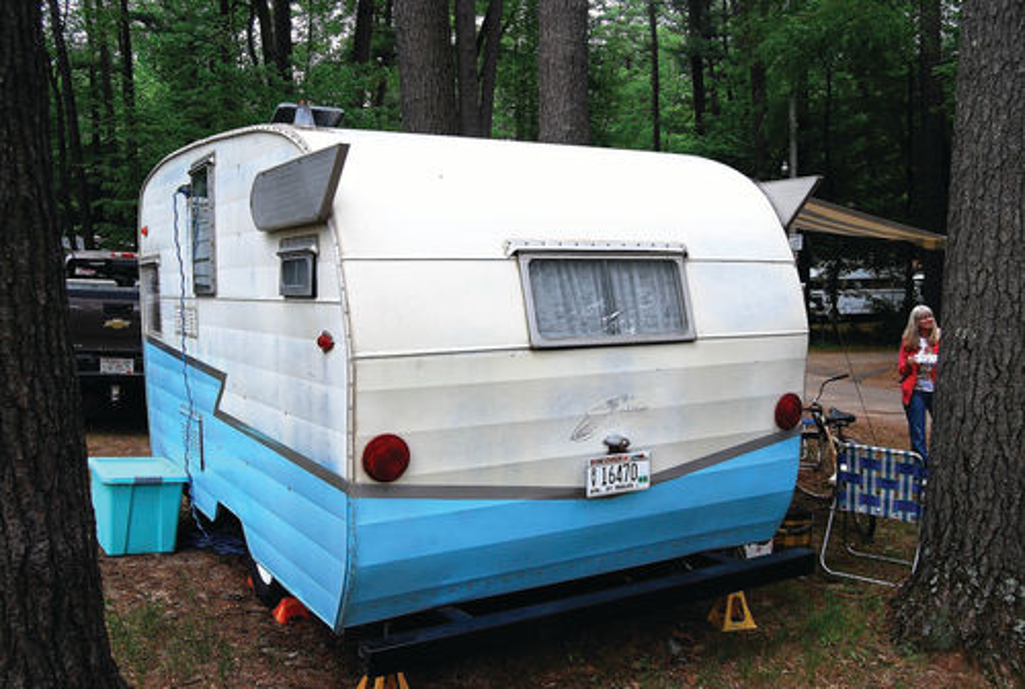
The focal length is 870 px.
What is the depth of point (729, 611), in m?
4.60
